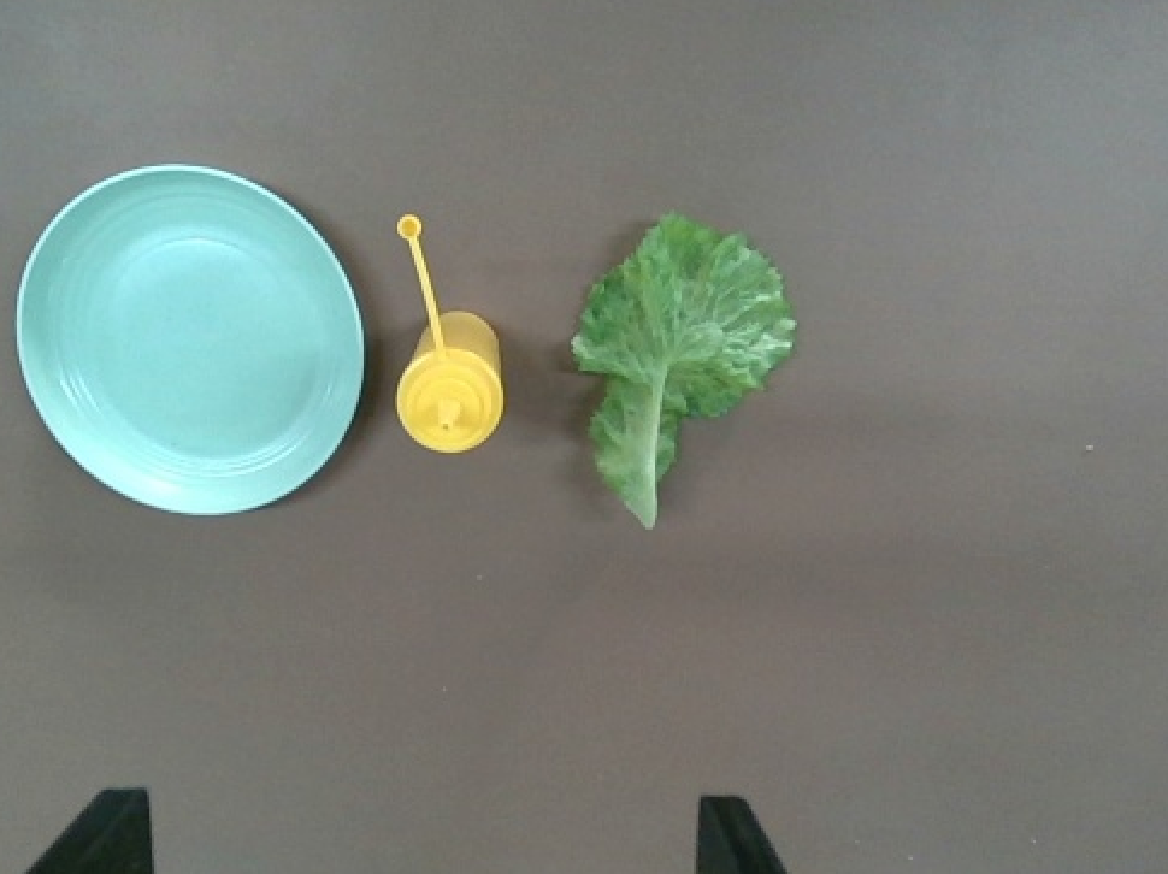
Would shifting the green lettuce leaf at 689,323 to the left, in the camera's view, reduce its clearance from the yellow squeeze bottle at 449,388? yes
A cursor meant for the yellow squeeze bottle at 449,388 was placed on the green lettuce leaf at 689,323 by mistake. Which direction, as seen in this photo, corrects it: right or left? left
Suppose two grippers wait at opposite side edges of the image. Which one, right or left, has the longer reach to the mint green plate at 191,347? right
